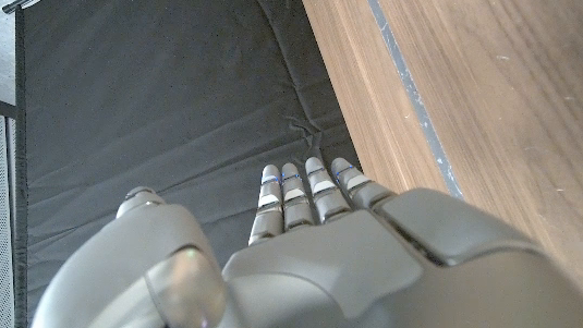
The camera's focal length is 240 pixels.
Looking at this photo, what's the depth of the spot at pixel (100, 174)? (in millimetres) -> 562 millimetres
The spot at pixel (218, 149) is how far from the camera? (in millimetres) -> 555 millimetres
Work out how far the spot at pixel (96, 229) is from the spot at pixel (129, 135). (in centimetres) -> 22.3 centimetres
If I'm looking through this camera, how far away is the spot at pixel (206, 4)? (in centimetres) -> 64.6 centimetres
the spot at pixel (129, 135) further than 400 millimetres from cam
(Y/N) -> Y
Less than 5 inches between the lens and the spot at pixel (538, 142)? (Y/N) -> N
